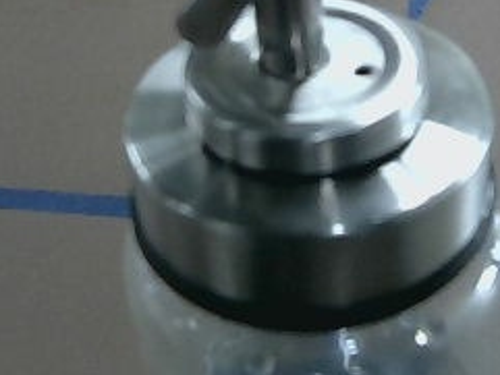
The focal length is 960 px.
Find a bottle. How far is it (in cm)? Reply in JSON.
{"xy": [318, 247], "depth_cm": 11.6}
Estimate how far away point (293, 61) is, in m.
0.123
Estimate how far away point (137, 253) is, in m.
0.133
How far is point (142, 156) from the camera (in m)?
0.124
